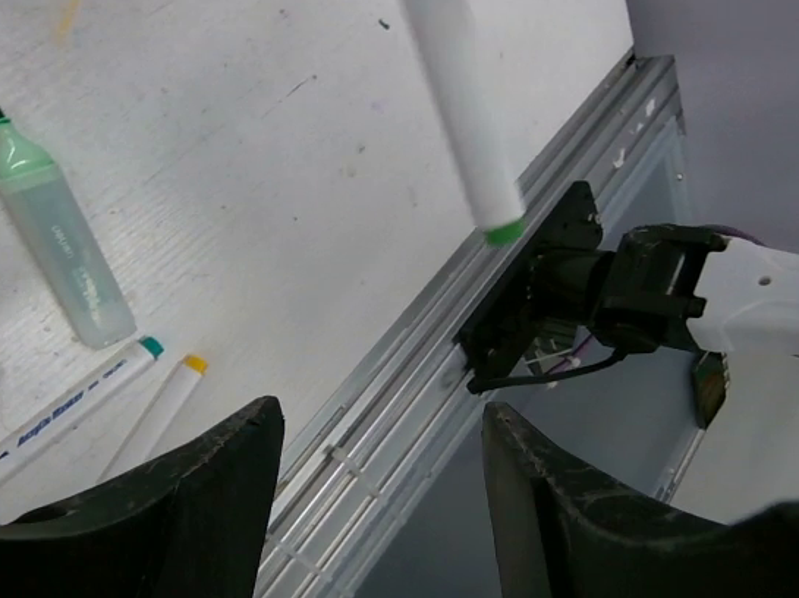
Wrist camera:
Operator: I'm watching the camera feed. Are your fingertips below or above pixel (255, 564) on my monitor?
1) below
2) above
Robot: 2)
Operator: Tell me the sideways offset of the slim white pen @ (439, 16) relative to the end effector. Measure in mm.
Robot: right: 13 mm
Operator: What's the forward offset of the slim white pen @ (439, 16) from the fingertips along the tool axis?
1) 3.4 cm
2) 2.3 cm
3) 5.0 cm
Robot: 3)
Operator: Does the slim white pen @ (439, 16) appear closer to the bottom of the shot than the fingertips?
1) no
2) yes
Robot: 1)
